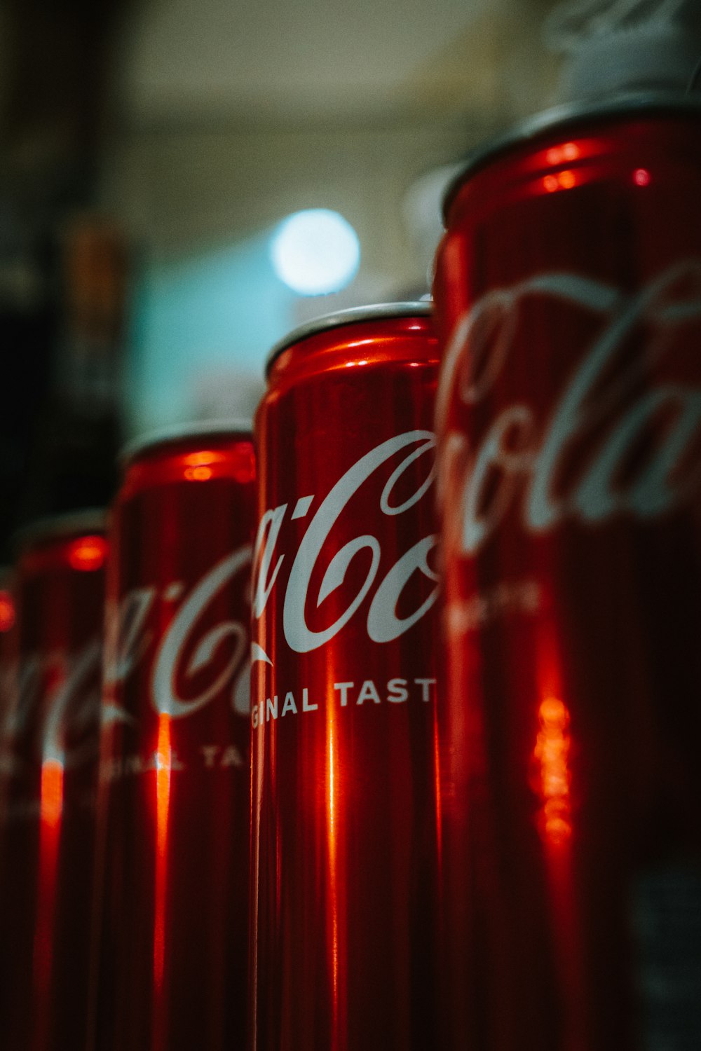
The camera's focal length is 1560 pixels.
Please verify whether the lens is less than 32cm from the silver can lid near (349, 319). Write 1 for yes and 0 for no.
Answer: 0
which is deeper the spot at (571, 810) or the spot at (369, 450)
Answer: The spot at (369, 450)
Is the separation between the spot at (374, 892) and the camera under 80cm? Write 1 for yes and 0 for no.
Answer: 1
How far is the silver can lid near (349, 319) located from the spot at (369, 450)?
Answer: Roughly 4.2cm
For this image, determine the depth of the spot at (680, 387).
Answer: Roughly 34.6cm
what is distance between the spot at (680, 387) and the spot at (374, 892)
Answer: Roughly 15.4cm
